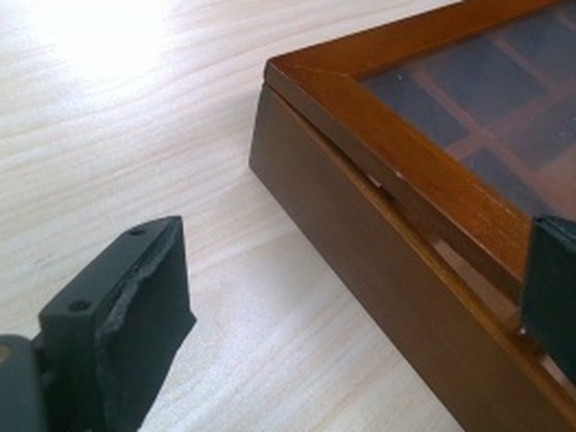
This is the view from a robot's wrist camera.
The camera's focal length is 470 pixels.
[request] Estimate the real-world distance between the lid near (415, 158) and the spot at (284, 260).
[reply] 7.0 centimetres
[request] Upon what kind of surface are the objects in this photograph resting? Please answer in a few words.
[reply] A pale surface with wood grain
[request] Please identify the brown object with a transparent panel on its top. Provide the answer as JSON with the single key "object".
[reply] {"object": "box"}
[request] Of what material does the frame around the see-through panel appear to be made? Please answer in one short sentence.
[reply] The frame appears to be made of varnished wood.
